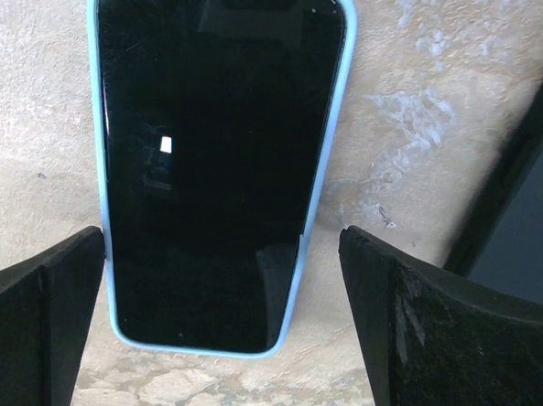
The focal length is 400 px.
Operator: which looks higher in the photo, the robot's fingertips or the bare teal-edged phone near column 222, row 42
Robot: The bare teal-edged phone near column 222, row 42.
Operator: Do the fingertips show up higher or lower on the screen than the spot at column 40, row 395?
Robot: Higher.
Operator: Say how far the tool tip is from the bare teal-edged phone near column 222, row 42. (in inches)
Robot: Approximately 2.7 inches.
